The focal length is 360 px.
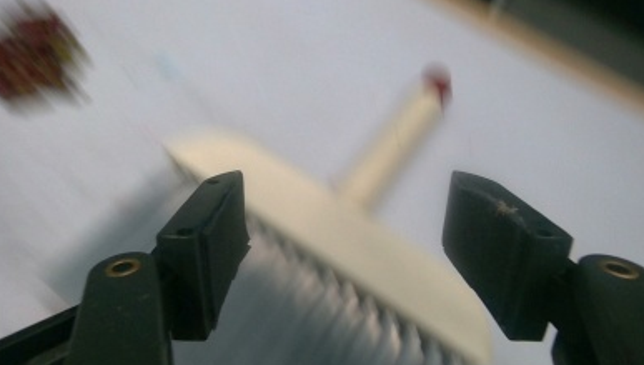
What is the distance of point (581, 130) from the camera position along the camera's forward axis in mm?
300

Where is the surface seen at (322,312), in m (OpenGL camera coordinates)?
(0.000, -0.058, -0.160)

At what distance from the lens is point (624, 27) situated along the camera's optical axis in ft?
4.286

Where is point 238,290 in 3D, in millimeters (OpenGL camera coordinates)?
(-36, -47, -157)

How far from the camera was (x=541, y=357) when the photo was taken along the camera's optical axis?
0.173 metres

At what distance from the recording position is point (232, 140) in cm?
20.4

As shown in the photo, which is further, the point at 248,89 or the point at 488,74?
the point at 488,74

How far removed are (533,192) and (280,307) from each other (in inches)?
7.30

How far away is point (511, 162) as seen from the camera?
253 mm

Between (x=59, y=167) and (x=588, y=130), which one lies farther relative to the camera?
(x=588, y=130)

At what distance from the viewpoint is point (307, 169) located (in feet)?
0.674

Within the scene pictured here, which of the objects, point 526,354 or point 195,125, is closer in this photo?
point 526,354

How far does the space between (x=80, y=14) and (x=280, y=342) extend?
24.6 cm

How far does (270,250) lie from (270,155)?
5.8cm

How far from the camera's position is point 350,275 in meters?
0.167

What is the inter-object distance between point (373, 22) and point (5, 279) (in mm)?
307

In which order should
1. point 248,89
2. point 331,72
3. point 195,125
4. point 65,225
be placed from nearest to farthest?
point 65,225 < point 195,125 < point 248,89 < point 331,72

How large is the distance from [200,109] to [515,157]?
215 millimetres

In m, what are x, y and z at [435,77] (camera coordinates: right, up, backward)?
(0.091, 0.085, -0.293)

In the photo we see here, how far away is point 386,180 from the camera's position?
215 millimetres

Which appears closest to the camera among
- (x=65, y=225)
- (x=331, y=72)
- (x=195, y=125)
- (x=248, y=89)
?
(x=65, y=225)

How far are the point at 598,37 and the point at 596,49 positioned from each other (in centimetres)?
4.4

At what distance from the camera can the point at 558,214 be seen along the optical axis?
9.19 inches
